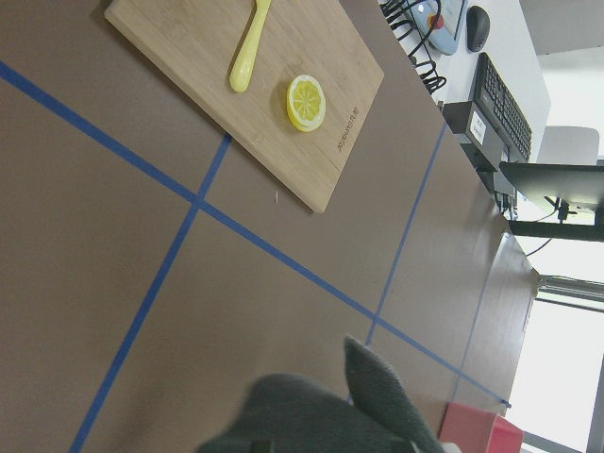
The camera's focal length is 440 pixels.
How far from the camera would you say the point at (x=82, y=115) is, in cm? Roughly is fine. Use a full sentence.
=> The point at (x=82, y=115) sits 37cm from the camera.
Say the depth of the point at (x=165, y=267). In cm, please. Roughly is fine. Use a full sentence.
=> Measured from the camera, the point at (x=165, y=267) is 44cm away.
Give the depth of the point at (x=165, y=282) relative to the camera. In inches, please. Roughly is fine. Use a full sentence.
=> Relative to the camera, the point at (x=165, y=282) sits at a depth of 17in.
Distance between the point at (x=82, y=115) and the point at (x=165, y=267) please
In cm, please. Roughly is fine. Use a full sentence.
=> From the point at (x=82, y=115) to the point at (x=165, y=267) it is 16cm.
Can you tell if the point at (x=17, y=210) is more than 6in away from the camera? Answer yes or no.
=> yes
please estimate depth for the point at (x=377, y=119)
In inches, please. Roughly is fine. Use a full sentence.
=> The camera is separated from the point at (x=377, y=119) by 26in.
